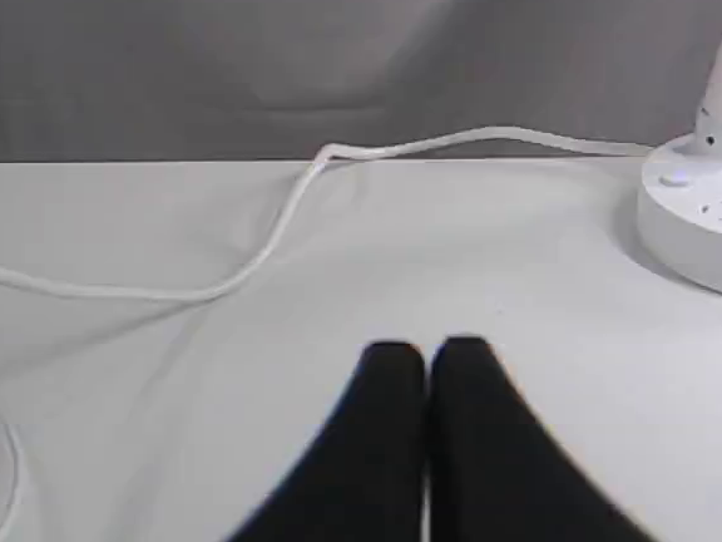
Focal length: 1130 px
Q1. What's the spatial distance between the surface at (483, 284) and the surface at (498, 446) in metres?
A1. approx 0.479 m

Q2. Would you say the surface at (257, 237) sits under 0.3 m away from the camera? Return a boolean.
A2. False

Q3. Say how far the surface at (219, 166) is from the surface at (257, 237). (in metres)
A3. Around 0.107 m.

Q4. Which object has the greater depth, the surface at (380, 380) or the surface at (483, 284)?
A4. The surface at (483, 284) is farther.

